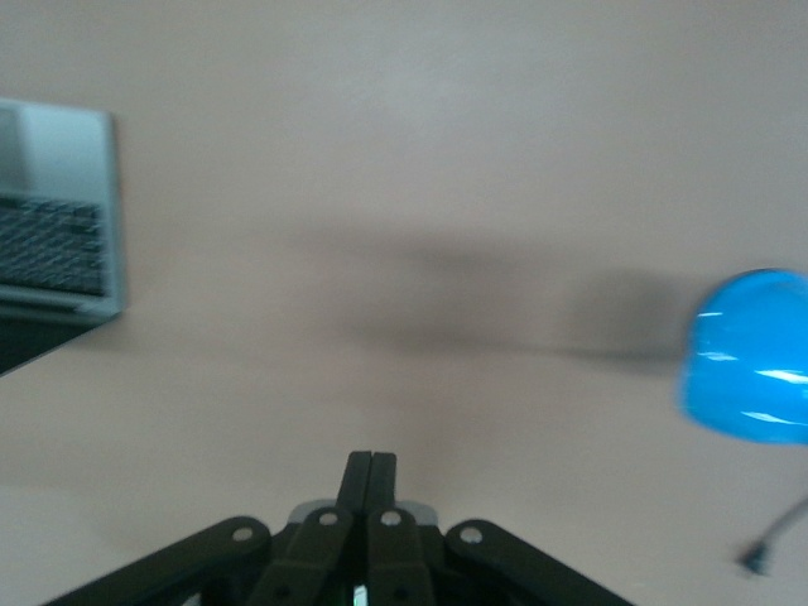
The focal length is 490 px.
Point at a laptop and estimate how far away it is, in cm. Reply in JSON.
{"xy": [59, 220], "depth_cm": 50.4}
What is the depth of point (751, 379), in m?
0.296
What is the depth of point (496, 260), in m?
0.512
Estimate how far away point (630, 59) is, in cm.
44.7
